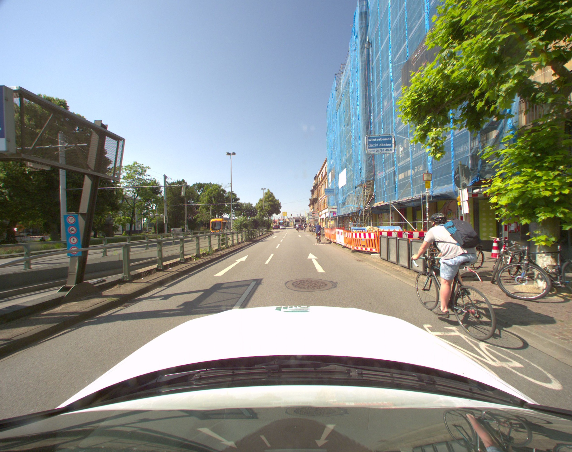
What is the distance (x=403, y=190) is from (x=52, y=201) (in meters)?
30.8

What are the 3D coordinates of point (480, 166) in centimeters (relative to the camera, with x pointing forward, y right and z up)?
(729, 651, 195)

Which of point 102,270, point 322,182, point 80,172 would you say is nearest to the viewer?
point 80,172

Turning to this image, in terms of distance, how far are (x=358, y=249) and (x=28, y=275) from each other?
1309 centimetres

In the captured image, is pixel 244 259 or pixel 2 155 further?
pixel 244 259

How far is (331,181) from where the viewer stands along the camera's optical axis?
33423 mm

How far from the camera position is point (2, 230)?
3435cm

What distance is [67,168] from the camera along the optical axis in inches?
180

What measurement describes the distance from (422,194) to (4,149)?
12807 millimetres

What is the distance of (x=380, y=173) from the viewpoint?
14614 mm

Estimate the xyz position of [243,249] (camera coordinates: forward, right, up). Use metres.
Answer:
(15.03, -3.27, -1.73)

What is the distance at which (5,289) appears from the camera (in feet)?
20.8

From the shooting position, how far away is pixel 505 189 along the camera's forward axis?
4.64m

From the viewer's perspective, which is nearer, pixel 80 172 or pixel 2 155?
pixel 2 155

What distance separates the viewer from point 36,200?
19529mm

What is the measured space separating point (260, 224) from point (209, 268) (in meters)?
36.6

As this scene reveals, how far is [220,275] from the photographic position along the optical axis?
702cm

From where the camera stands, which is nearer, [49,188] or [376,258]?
[376,258]

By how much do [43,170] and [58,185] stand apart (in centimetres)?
2418

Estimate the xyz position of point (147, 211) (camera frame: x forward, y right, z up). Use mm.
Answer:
(57373, -38154, 3437)

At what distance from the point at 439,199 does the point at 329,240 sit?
11.4m

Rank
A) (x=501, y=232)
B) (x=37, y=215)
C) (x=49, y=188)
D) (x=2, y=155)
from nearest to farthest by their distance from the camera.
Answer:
(x=2, y=155)
(x=501, y=232)
(x=49, y=188)
(x=37, y=215)

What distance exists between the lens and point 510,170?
15.1 ft
